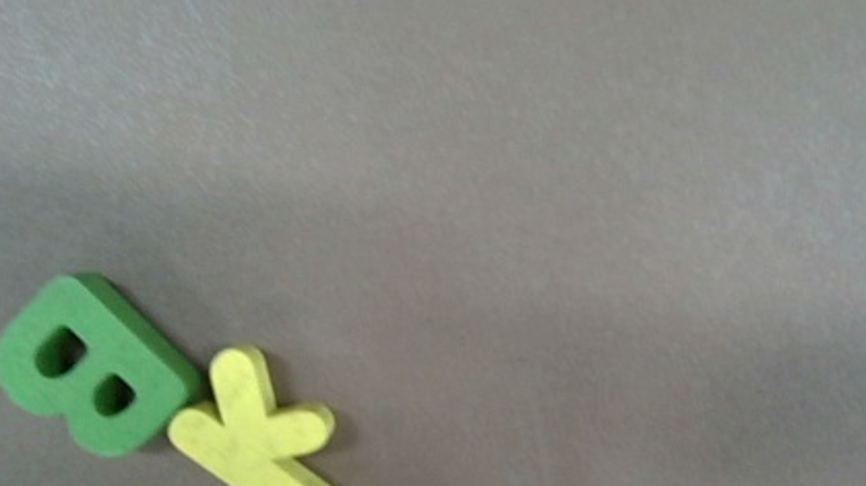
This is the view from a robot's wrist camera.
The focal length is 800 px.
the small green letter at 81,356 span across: 32 mm
